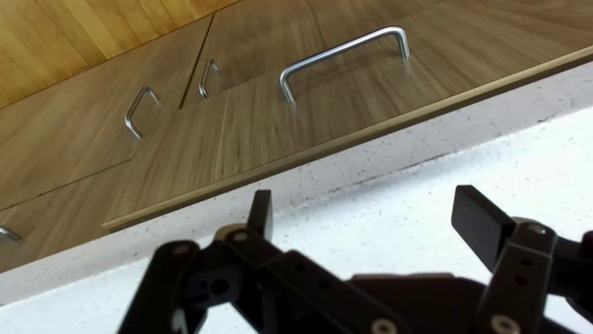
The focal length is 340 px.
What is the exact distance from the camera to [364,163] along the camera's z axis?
210 mm

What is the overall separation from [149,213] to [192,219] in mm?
49

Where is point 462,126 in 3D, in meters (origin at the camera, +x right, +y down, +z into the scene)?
(0.097, -0.022, 0.202)

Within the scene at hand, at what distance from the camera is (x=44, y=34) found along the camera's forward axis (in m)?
0.920

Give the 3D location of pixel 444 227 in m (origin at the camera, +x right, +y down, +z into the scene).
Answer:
(0.098, 0.043, 0.229)

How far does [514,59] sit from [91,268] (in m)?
0.318

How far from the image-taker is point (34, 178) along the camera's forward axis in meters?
0.478

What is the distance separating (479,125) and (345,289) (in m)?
0.160

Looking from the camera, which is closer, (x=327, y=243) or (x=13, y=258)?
(x=327, y=243)

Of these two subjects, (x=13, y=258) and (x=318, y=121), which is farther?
(x=13, y=258)

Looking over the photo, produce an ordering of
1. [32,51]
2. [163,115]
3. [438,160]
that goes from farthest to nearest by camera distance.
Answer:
[32,51] → [163,115] → [438,160]

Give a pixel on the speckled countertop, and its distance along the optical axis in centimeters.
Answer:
(361, 246), 23.3 centimeters

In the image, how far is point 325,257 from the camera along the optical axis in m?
0.238

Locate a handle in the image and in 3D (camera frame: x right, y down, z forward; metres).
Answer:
(342, 48), at (0.035, -0.093, 0.273)

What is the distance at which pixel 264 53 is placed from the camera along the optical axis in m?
0.516

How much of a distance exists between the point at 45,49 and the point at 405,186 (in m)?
1.121

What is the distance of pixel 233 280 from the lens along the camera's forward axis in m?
0.107

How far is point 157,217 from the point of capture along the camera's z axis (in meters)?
0.261

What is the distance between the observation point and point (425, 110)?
225mm
